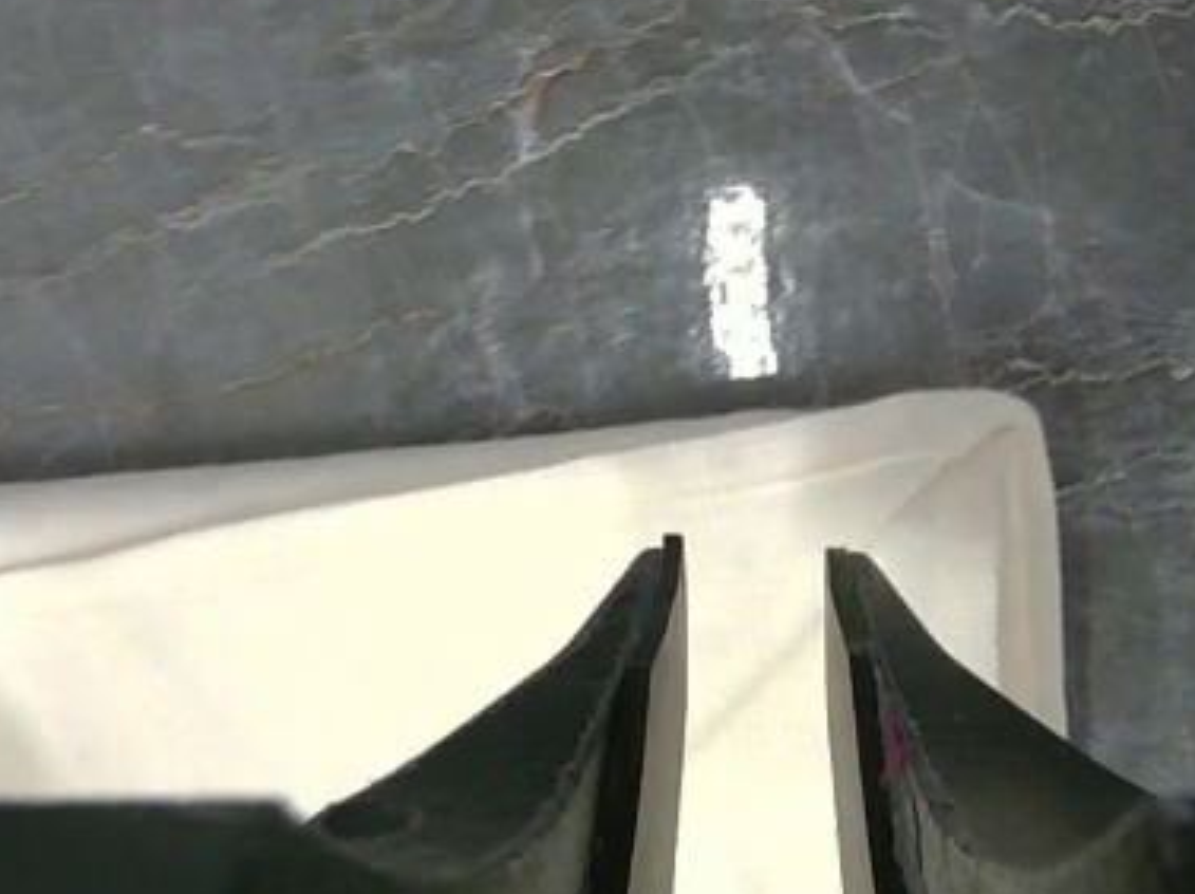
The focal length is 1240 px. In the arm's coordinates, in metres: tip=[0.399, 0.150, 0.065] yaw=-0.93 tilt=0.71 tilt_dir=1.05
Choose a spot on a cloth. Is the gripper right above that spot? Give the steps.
Cloth: at (258, 629)
Where the gripper would land: (858, 473)
Error right in the image ≈ -0.112 m
Error up in the image ≈ -0.038 m
Image right, in the arm's axes = (cos(yaw), sin(yaw)) = (cos(-0.93), sin(-0.93)) = (0.598, -0.802)
Image up, in the arm's axes = (-sin(yaw), cos(yaw)) = (0.802, 0.598)
Move = error right * image right + error up * image up = -0.112 * (0.598, -0.802) + (-0.038) * (0.802, 0.598) = (-0.097, 0.067) m
Goal = tip + move = (0.399, 0.150) + (-0.097, 0.067) = (0.302, 0.217) m
Length of the move = sqrt((-0.097)^2 + 0.067^2) = 0.118 m
Lined up (within 0.02 m)? 0.118 >= 0.02, so no
